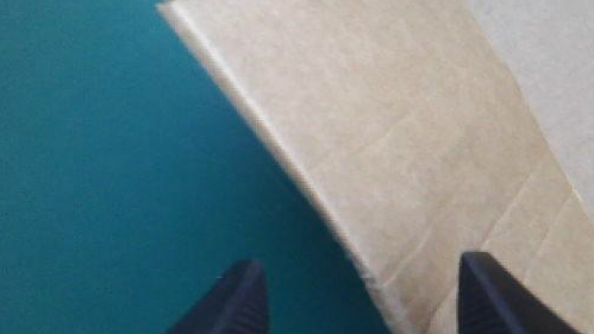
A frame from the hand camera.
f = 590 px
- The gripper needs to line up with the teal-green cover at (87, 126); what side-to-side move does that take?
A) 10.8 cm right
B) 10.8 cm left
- B)
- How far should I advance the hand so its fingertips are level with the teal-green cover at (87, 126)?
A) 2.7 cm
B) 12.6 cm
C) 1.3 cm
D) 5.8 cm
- B)
